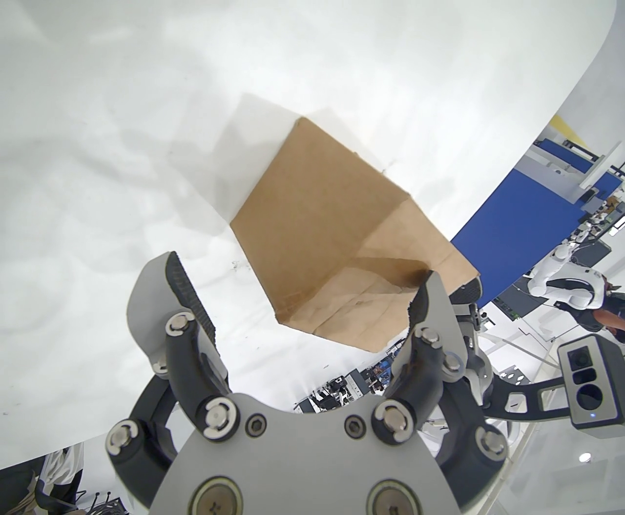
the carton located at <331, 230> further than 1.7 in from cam yes
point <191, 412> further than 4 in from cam no
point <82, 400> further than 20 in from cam no
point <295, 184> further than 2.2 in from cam yes
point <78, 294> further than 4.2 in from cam yes
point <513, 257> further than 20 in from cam yes
